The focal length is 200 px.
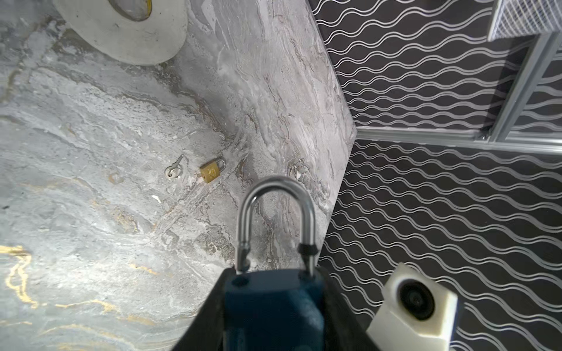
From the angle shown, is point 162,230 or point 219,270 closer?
point 162,230

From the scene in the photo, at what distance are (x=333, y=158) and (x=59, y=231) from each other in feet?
2.041

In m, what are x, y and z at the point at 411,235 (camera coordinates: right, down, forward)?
(0.414, 0.202, 0.602)

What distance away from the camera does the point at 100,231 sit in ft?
0.709

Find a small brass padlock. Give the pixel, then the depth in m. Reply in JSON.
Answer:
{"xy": [212, 171], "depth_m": 0.301}

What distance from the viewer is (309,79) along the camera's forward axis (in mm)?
484

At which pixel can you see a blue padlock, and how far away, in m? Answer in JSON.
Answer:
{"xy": [274, 306], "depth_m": 0.070}

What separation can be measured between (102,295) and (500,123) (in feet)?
2.848

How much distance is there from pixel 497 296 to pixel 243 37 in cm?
76.1

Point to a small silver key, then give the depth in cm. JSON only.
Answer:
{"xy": [173, 170], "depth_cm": 26.3}

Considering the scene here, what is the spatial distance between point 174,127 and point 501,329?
76.5 centimetres

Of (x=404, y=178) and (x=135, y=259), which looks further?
(x=404, y=178)

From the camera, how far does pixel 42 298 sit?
0.190m

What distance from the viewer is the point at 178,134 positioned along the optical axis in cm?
26.5

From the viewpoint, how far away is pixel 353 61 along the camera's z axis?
0.569 meters

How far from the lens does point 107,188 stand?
0.707ft

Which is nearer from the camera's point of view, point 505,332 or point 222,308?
point 222,308

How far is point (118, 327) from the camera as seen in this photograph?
0.798 ft

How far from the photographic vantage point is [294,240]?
0.540 meters

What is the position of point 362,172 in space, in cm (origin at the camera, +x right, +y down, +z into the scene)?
(34.0, 2.7, 77.4)
